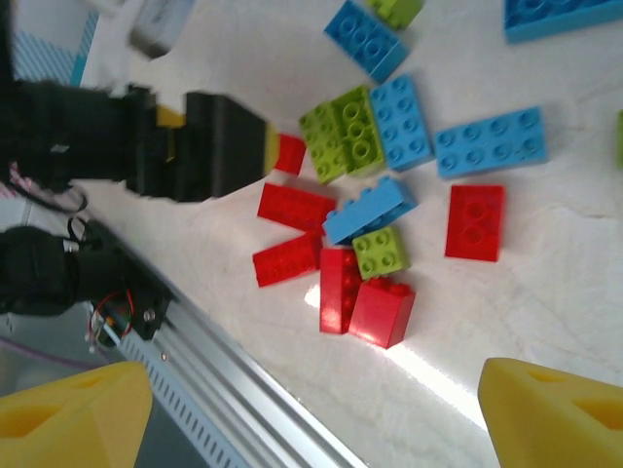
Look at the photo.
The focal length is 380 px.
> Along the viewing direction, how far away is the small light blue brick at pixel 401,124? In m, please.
0.272 m
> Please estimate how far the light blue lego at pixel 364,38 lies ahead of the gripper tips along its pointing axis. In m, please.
0.265 m
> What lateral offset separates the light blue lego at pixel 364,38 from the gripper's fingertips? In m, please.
right 0.042 m
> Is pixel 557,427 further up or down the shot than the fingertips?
down
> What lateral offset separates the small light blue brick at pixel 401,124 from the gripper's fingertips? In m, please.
right 0.065 m
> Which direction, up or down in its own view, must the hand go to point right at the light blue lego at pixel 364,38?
up
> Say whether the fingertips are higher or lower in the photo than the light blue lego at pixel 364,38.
lower
